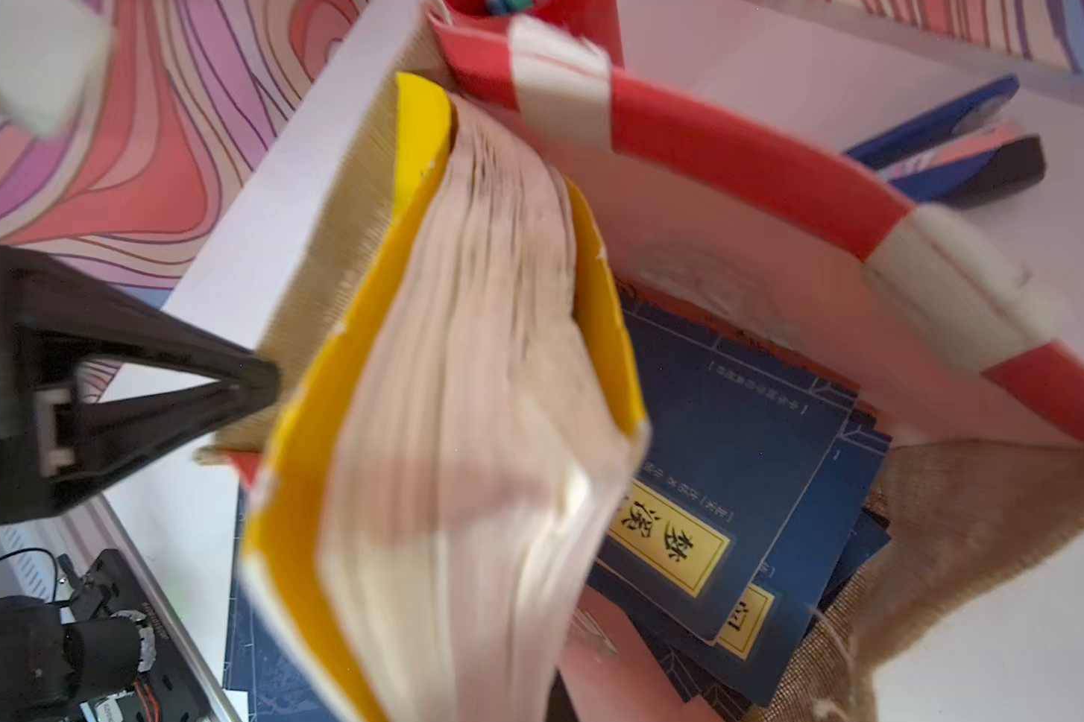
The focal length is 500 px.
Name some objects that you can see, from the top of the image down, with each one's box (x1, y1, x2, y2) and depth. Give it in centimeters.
1. dark blue book: [599, 298, 857, 641]; 23.5 cm
2. dark blue book: [589, 416, 890, 706]; 21.2 cm

